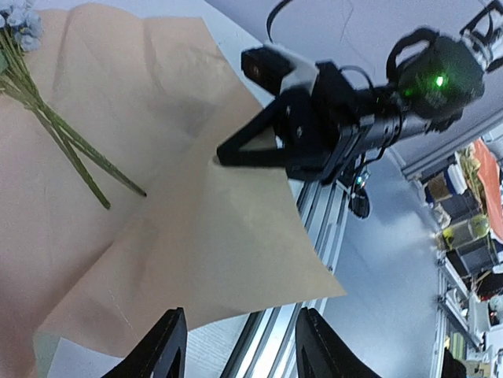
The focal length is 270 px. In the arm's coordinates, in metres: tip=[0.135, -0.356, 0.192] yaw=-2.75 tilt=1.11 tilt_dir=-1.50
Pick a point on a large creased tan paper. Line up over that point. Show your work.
Large creased tan paper: pixel (158, 94)
Where the gripper would land: (145, 323)
Gap right in the picture: about -0.040 m (measured in the arm's xy plane; from this camera angle, the point appears right of the landing spot)
Gap up in the picture: about 0.296 m
Picture right, in the arm's axes = (cos(yaw), sin(yaw)) = (cos(-2.75), sin(-2.75)) = (-0.924, -0.382)
Picture up, in the arm's axes = (-sin(yaw), cos(yaw)) = (0.382, -0.924)
Move = gap right * picture right + gap up * picture up = -0.040 * (-0.924, -0.382) + 0.296 * (0.382, -0.924) = (0.150, -0.258) m
New position = tip + move = (0.135, -0.356) + (0.150, -0.258) = (0.285, -0.614) m
Distance to move = sqrt(0.150^2 + (-0.258)^2) = 0.298 m
Lined up before the move (within 0.02 m)? 0.298 >= 0.02, so no
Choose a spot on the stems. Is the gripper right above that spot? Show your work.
Stems: pixel (75, 150)
Where the gripper would land: (145, 323)
Gap right in the picture: about -0.115 m
Gap up in the picture: about 0.164 m
Picture right, in the arm's axes = (cos(yaw), sin(yaw)) = (cos(-2.75), sin(-2.75)) = (-0.924, -0.382)
Picture up, in the arm's axes = (-sin(yaw), cos(yaw)) = (0.382, -0.924)
Move = gap right * picture right + gap up * picture up = -0.115 * (-0.924, -0.382) + 0.164 * (0.382, -0.924) = (0.169, -0.108) m
New position = tip + move = (0.135, -0.356) + (0.169, -0.108) = (0.304, -0.464) m
Distance to move = sqrt(0.169^2 + (-0.108)^2) = 0.201 m
Lined up (within 0.02 m)? 0.201 >= 0.02, so no
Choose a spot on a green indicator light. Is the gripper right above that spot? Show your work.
Green indicator light: pixel (438, 79)
Where the gripper would land: (145, 323)
Gap right in the picture: about 0.103 m
Gap up in the picture: about 0.134 m
Picture right, in the arm's axes = (cos(yaw), sin(yaw)) = (cos(-2.75), sin(-2.75)) = (-0.924, -0.382)
Picture up, in the arm's axes = (-sin(yaw), cos(yaw)) = (0.382, -0.924)
Move = gap right * picture right + gap up * picture up = 0.103 * (-0.924, -0.382) + 0.134 * (0.382, -0.924) = (-0.044, -0.163) m
New position = tip + move = (0.135, -0.356) + (-0.044, -0.163) = (0.091, -0.519) m
Distance to move = sqrt((-0.044)^2 + (-0.163)^2) = 0.169 m
Lined up (within 0.02 m)? 0.169 >= 0.02, so no
